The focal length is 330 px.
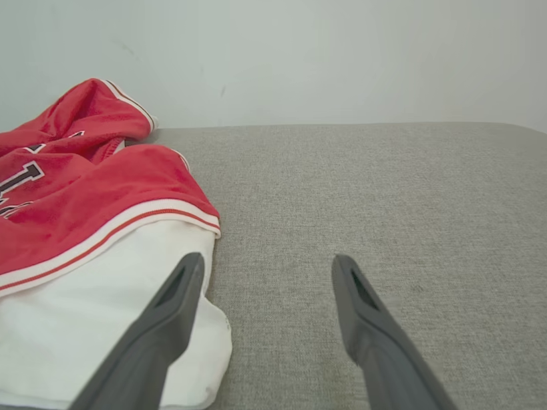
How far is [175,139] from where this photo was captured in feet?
1.214

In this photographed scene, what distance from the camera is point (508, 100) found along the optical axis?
0.599 metres

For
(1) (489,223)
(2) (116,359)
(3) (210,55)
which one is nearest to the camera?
(2) (116,359)

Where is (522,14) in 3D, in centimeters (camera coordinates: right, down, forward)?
(39.6, -30.4, 52.1)

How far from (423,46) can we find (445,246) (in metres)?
0.467

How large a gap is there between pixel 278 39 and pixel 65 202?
461mm

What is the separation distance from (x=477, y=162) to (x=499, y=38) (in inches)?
14.80

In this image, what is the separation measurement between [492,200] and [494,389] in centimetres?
15.8

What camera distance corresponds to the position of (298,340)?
161 mm

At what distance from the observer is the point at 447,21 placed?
529 mm

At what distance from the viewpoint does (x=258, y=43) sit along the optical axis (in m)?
0.554

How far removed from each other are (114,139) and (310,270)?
218 mm

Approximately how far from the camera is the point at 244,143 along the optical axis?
1.156ft

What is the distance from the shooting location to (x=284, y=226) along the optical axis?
226mm

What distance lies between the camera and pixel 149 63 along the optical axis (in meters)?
0.573

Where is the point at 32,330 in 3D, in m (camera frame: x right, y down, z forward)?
(-0.120, 0.062, 0.158)

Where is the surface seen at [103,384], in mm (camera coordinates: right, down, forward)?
(-32, 34, 60)

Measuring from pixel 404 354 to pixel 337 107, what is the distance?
0.584 m

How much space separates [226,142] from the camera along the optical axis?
14.09 inches

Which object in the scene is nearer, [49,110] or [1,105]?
[49,110]

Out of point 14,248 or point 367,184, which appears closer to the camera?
point 14,248

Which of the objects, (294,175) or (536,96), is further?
(536,96)

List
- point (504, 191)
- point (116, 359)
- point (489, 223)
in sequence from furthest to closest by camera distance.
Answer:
point (504, 191) > point (489, 223) > point (116, 359)
